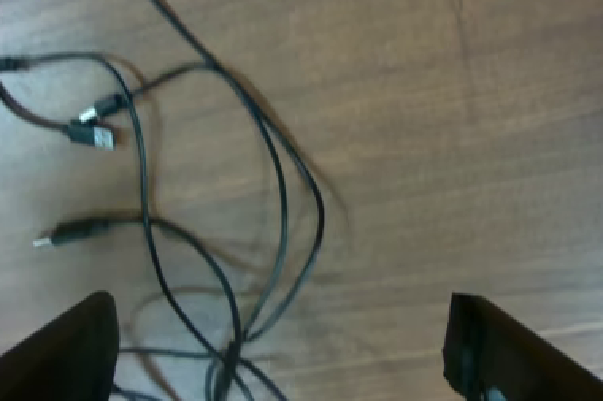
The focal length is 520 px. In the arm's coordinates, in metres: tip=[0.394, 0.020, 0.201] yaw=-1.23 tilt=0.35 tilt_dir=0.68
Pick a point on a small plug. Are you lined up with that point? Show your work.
Small plug: pixel (96, 137)
Going straight down, the gripper lands at: (334, 153)
Offset right in the image ≈ -0.150 m
Offset up in the image ≈ 0.007 m
Image right, in the arm's axes = (cos(yaw), sin(yaw)) = (cos(-1.23), sin(-1.23)) = (0.334, -0.942)
Image up, in the arm's axes = (-sin(yaw), cos(yaw)) = (0.942, 0.334)
Move = offset right · image right + offset up · image up = -0.150 · (0.334, -0.942) + 0.007 · (0.942, 0.334) = (-0.044, 0.144) m
Target = tip + move = (0.394, 0.020) + (-0.044, 0.144) = (0.350, 0.164) m
Distance to move = √((-0.044)² + 0.144²) = 0.151 m
Lined up (within 0.02 m)? 0.151 ≥ 0.02, so no
